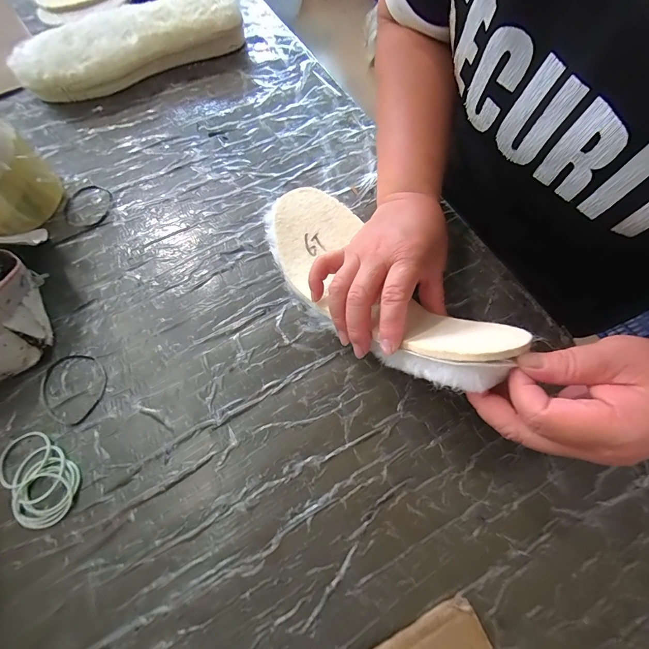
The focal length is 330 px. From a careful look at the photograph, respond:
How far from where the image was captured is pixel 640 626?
0.24 metres

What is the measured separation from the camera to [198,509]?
10.42 inches

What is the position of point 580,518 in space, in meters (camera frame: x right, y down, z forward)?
(0.201, 0.152, 0.262)

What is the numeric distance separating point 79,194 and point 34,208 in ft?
0.15

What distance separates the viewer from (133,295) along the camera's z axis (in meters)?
0.33

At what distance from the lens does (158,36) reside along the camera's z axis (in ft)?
1.36

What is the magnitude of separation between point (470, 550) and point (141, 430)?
284mm

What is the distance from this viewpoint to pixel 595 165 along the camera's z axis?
21.6 cm

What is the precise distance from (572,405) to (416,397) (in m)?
0.13

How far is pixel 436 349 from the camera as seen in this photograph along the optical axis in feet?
0.73

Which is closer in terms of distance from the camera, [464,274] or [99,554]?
[99,554]

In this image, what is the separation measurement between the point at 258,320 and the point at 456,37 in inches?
11.07

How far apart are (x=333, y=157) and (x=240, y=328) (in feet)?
0.77

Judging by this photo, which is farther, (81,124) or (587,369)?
(81,124)

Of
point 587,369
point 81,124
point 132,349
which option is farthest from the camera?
point 81,124

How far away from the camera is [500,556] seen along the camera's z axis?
0.834ft

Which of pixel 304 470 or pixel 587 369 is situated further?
pixel 304 470

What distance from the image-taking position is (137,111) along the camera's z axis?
1.373 feet

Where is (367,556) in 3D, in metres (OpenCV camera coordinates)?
(0.033, 0.177, 0.254)

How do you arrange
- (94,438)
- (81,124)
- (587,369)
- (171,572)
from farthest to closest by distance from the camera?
(81,124), (94,438), (171,572), (587,369)

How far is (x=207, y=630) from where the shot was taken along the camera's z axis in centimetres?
23.7

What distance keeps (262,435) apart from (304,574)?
0.10 meters

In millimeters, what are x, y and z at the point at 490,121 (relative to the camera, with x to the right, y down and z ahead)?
(128, -157, 257)
